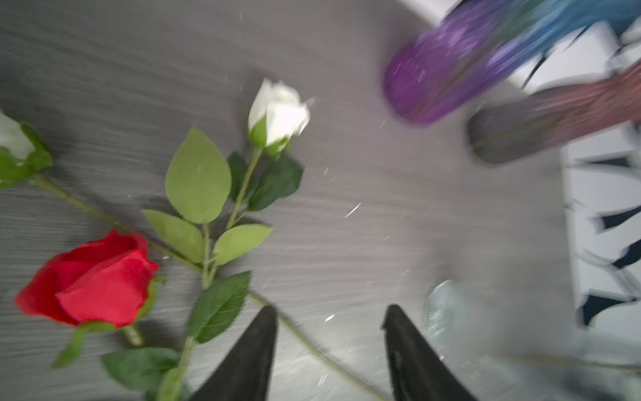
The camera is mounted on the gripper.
The scene depth at point [492, 261] is 40 cm.
Point [271, 183] lies at a distance from point [332, 55] of about 18 cm.
Of point [271, 183] and point [345, 342], the one sitting further away is point [345, 342].
In the depth comparison of point [158, 21] and point [332, 55], the closer one is point [158, 21].
The segment joining point [345, 342] and point [158, 21] has a length of 35 cm.
Along the camera's viewing axis, point [536, 223] is 50 cm out.
Measured from the camera, point [145, 16] is 20 cm away.
Measured point to point, point [492, 261] and point [145, 16] are 56 cm apart.
